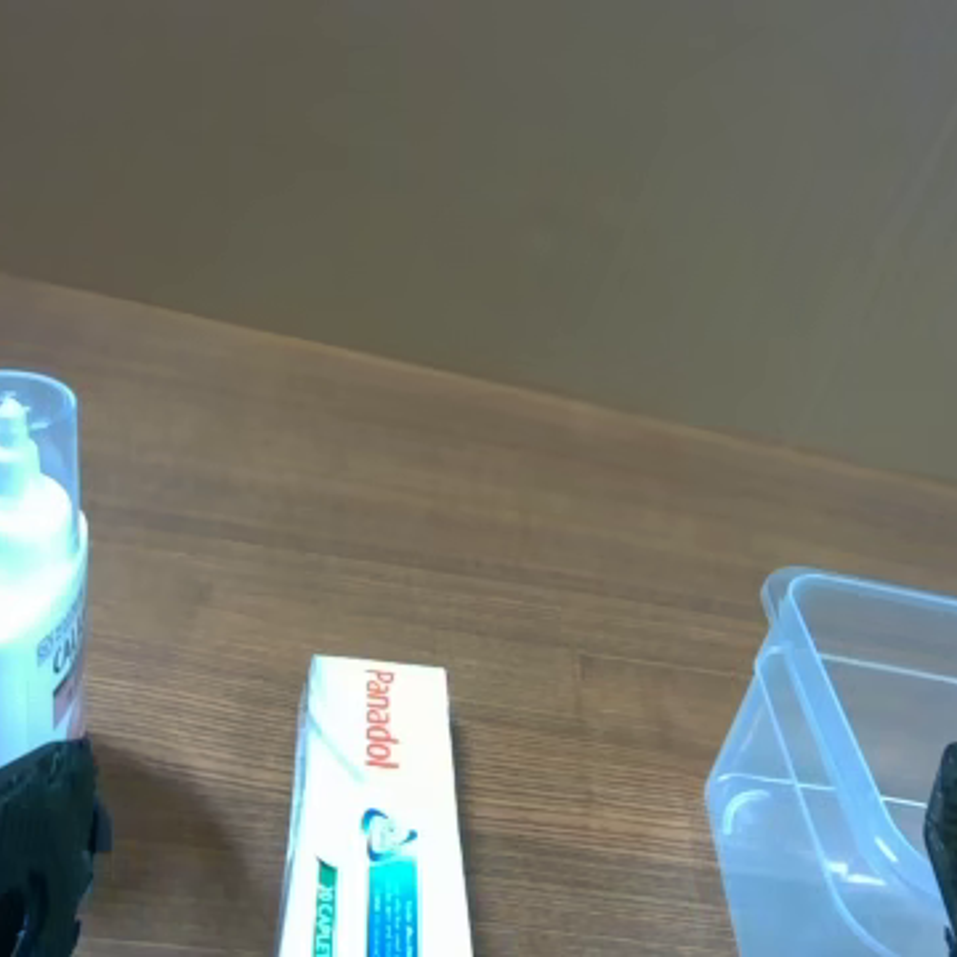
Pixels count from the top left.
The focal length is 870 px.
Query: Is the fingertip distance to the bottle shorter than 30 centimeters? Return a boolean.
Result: True
